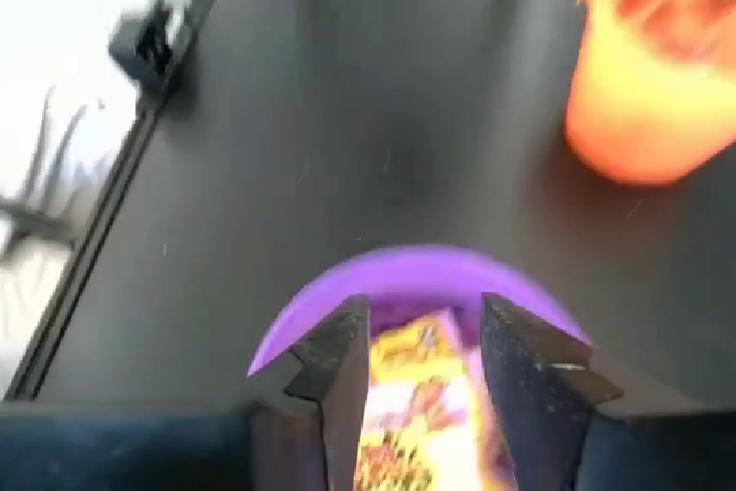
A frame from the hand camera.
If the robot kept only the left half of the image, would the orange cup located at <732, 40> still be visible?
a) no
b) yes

a

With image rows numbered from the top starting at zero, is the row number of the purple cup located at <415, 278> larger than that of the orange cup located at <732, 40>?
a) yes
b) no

a

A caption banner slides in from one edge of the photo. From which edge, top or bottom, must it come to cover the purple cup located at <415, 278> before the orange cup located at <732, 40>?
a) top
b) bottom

b

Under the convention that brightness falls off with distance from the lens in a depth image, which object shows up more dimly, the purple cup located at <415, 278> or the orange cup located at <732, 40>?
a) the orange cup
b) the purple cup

a

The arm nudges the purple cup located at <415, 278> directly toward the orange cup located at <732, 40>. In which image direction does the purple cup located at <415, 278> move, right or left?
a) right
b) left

a

